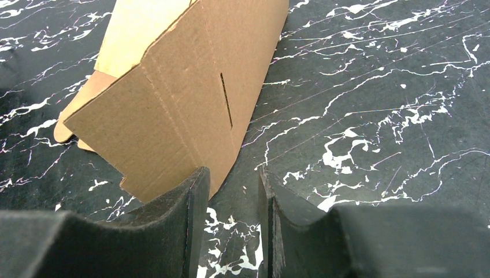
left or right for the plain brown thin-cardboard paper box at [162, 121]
left
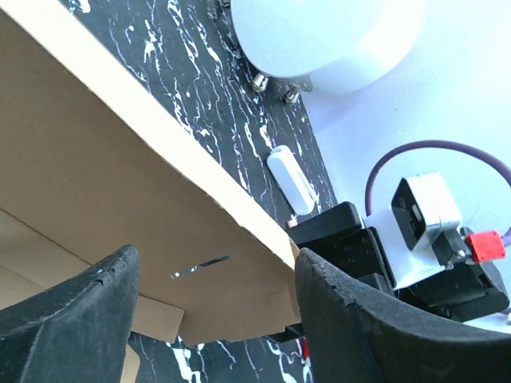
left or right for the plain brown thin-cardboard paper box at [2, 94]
left
